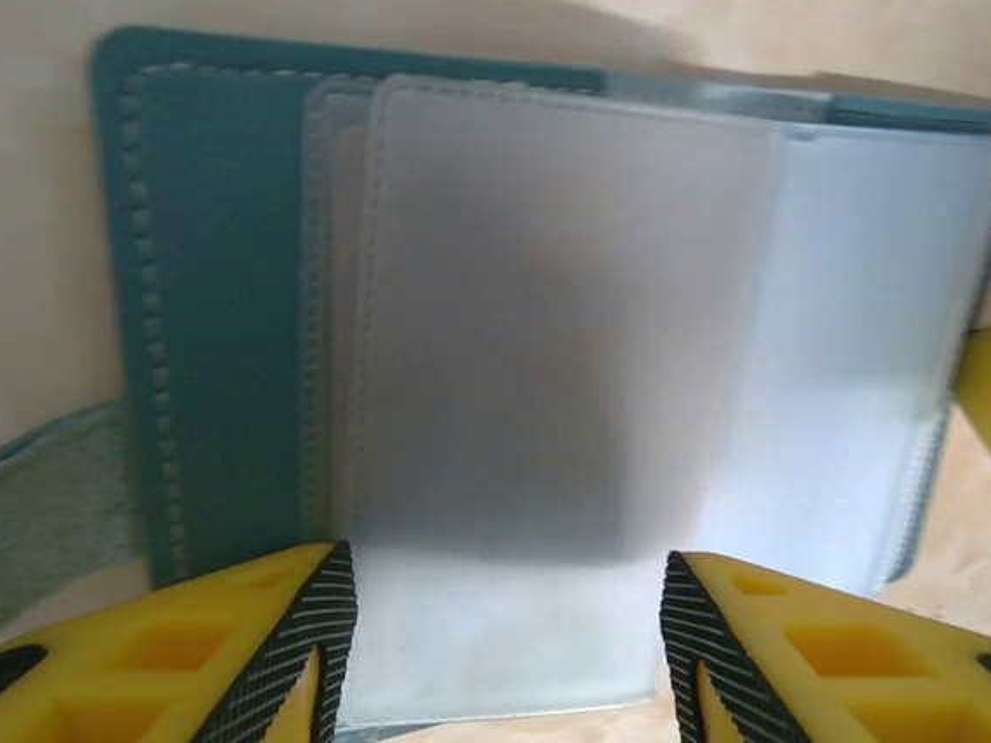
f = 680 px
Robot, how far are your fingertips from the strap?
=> around 0.059 metres
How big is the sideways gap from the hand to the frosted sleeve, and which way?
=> 0.006 metres right
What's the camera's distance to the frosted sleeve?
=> around 0.095 metres
